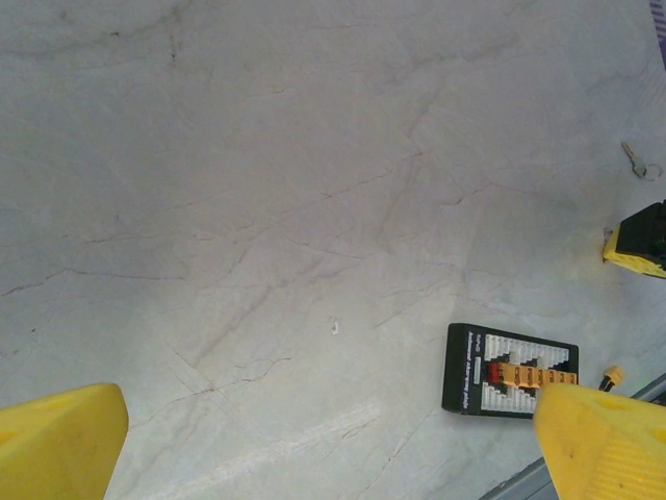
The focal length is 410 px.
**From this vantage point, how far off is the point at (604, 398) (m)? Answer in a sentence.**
Its depth is about 0.082m.

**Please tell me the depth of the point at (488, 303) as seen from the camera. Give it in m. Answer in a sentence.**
It's about 0.350m away.

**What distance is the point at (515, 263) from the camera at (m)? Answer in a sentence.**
I'd say 0.372m.

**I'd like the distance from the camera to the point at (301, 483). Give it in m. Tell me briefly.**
Around 0.256m.

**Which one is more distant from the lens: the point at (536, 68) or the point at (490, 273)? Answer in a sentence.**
The point at (536, 68) lies farther out.

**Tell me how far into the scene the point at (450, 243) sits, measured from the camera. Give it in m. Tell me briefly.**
0.338m.

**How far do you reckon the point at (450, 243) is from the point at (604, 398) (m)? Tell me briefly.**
Estimated: 0.263m.

